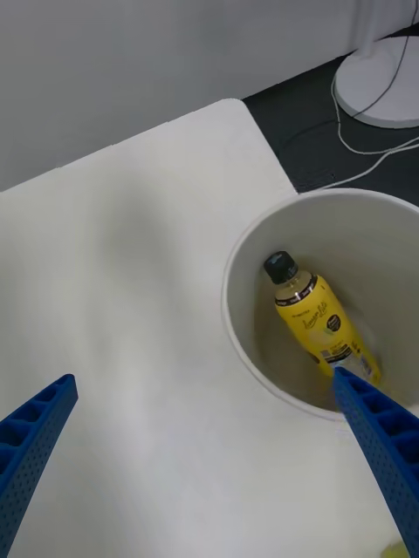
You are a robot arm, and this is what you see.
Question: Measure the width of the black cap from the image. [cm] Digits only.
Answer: 3.0

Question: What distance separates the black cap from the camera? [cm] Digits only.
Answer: 36.5

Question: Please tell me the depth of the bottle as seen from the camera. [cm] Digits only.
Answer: 36.2

